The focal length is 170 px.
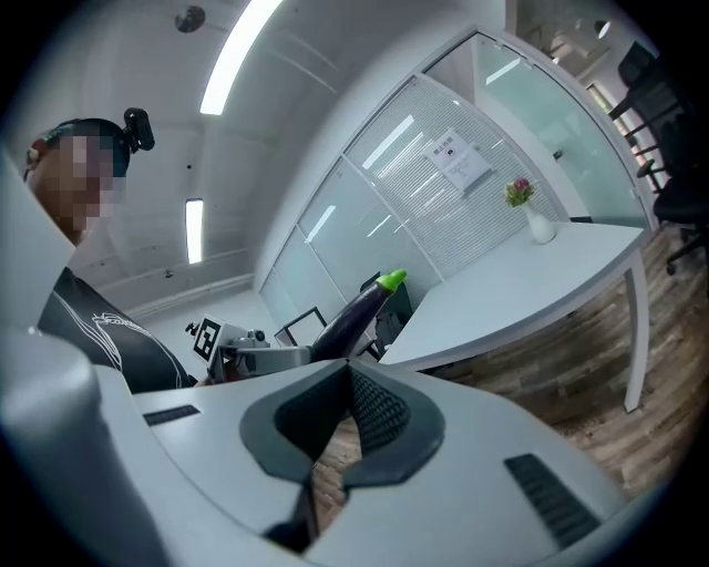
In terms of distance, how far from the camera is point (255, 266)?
349.0 centimetres

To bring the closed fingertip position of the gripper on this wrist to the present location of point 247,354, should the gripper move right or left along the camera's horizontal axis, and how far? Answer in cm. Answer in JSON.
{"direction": "left", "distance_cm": 12.9}

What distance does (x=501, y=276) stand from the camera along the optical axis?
622 millimetres

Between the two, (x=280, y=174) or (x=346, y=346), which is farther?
(x=280, y=174)

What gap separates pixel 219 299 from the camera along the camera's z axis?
10.609ft

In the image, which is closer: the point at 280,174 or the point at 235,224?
the point at 280,174

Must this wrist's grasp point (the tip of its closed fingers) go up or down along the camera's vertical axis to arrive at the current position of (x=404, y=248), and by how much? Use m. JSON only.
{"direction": "up", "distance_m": 0.354}

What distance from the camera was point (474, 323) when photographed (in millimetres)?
482

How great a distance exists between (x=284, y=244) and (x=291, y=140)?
5.356 feet

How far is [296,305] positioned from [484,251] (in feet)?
9.22

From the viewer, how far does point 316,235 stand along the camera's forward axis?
7.088 ft

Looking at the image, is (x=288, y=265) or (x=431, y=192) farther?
(x=288, y=265)

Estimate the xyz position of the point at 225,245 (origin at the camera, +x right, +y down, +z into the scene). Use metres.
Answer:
(-2.892, -0.790, 3.208)

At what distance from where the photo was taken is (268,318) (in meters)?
3.67

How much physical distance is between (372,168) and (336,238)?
34.74 inches

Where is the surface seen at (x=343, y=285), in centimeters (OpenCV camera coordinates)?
(-12.2, 6.3, 210.9)

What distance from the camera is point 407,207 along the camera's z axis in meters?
1.42

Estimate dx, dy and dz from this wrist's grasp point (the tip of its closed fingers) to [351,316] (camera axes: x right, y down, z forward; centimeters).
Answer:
(0.5, -1.4, 7.1)

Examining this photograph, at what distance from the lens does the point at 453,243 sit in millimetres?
1273

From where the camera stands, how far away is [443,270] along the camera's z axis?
1.38m

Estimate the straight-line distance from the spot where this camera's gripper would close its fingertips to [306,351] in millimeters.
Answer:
89

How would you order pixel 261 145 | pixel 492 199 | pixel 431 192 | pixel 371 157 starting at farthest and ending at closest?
pixel 261 145 > pixel 371 157 > pixel 431 192 > pixel 492 199

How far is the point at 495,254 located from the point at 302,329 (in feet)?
6.08

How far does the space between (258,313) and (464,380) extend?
400.7cm

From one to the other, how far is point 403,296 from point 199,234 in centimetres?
296.5

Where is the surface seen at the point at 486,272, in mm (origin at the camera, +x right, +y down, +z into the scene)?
(753, -41, 802)

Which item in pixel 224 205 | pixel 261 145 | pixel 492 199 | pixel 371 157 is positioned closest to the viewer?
pixel 492 199
